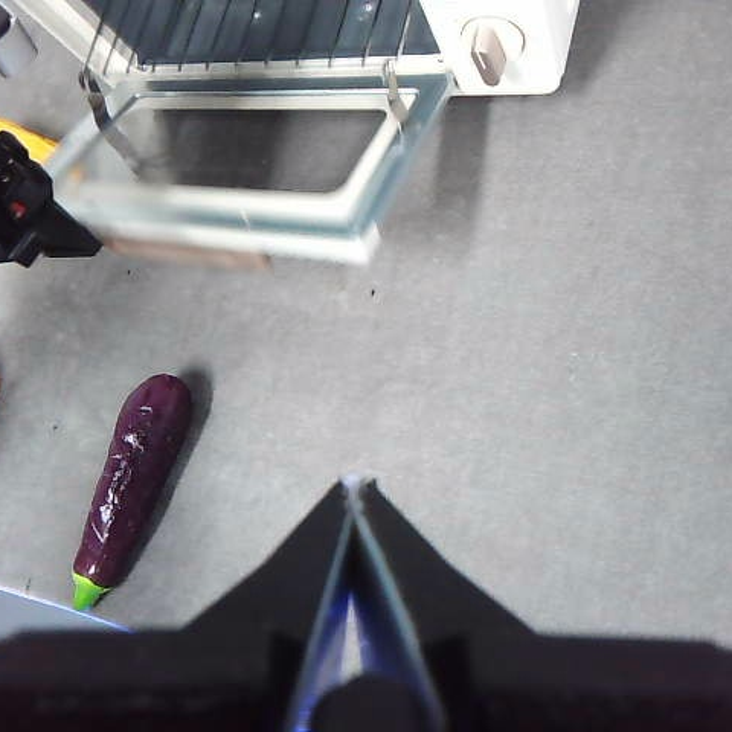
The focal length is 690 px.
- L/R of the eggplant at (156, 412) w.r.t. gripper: left
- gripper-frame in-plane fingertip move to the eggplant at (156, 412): 0.138 meters to the left, then 0.128 meters down
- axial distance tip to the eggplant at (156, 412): 0.309 meters
